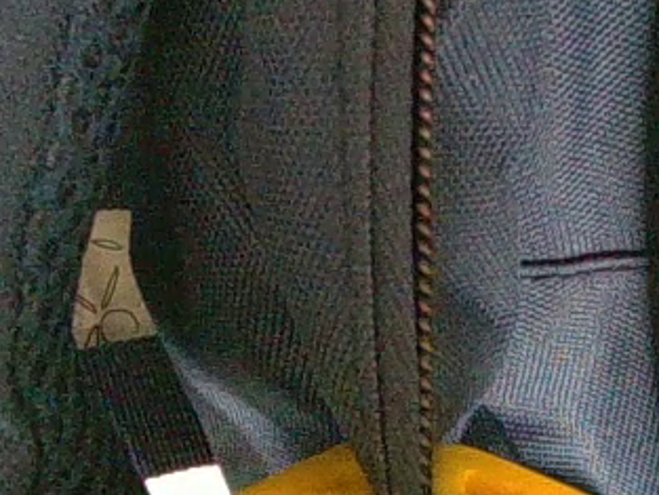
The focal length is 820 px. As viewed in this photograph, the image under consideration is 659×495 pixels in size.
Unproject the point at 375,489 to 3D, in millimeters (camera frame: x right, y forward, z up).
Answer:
(4, 77, -22)

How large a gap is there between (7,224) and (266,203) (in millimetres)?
24

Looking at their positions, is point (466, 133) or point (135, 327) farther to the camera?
point (135, 327)

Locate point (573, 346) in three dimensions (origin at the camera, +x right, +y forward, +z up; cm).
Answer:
(2.9, 9.6, -1.2)

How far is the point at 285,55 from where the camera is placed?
0.07 metres

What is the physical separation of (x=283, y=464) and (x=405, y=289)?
0.108ft

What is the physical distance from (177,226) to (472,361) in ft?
0.12

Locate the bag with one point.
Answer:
(596, 57)

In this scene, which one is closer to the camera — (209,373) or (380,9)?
(380,9)

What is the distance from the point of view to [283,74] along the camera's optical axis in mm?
74

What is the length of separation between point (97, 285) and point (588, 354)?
0.275 feet

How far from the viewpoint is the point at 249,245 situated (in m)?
0.09

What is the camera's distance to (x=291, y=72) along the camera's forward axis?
0.07m

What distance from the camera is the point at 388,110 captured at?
2.71 inches

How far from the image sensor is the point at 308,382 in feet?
0.29

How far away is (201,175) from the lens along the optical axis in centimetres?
8.7

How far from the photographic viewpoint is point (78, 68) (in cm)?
7.7
